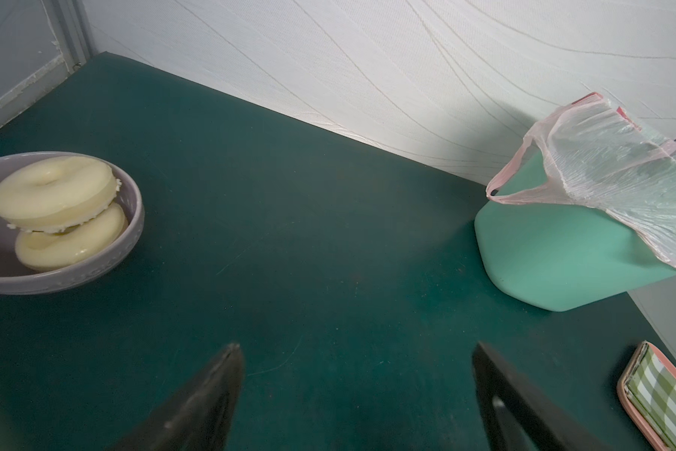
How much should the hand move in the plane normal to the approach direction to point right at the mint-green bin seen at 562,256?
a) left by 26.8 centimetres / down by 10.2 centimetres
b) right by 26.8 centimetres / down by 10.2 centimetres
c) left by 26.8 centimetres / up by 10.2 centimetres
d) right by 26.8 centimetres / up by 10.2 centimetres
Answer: b
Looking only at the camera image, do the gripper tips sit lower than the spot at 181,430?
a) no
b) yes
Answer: a
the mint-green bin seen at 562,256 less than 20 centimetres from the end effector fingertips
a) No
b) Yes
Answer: a
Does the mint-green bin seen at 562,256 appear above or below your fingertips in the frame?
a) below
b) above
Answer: b
